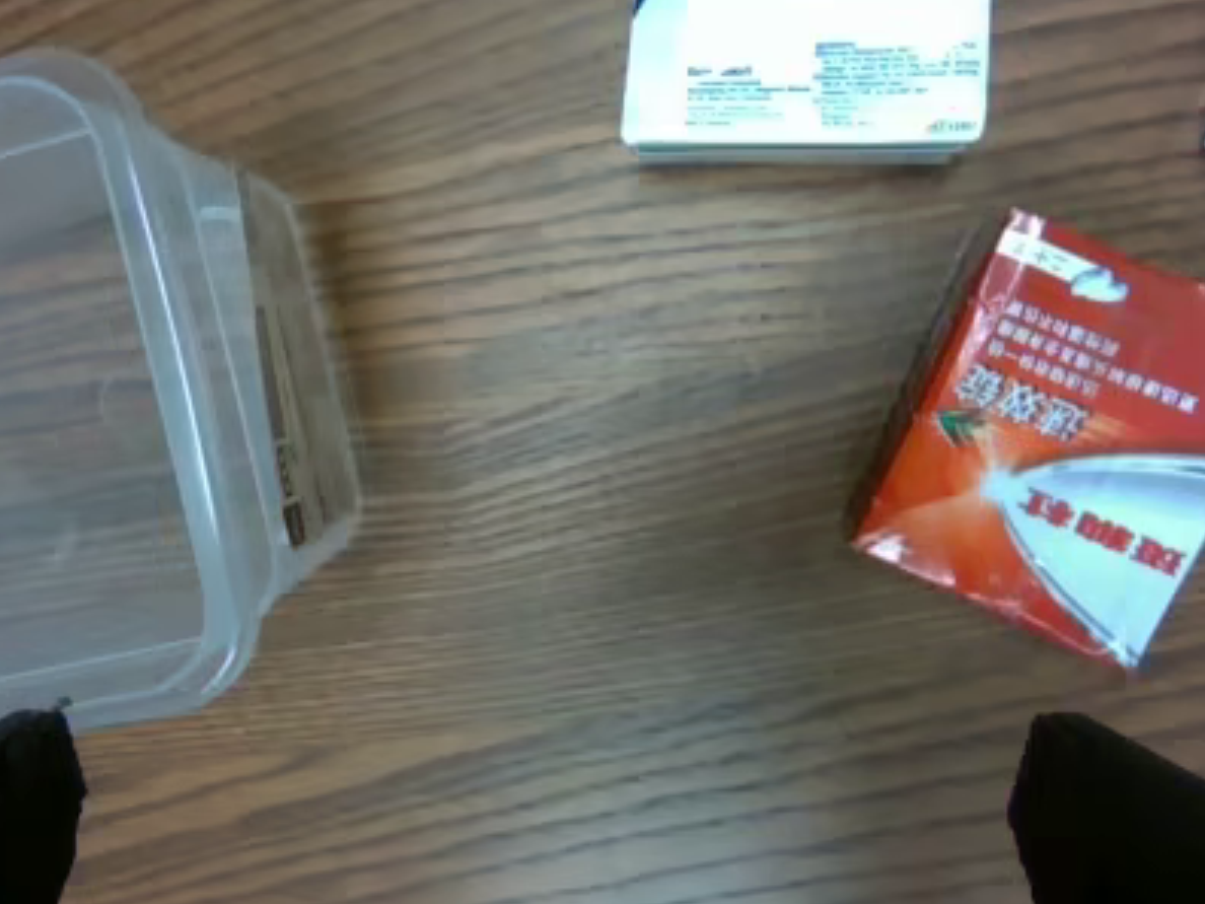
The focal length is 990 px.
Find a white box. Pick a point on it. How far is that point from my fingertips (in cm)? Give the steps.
Where the fingertips would meet: at (530, 769), depth: about 9.5 cm
White box: at (807, 31), depth: about 21.9 cm
Forward = object depth - fingertip depth = 21.9 - 9.5 = 12.4 cm
Right of the fingertips: about 6.1 cm
Down from the fingertips: about -11.8 cm
Straight-line distance = sqrt(forward^2 + right^2 + down^2) = sqrt(12.4^2 + 6.1^2 + (-11.8)^2) = 18.2 cm
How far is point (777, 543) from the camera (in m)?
0.267
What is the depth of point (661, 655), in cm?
27.7
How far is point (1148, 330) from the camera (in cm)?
21.6
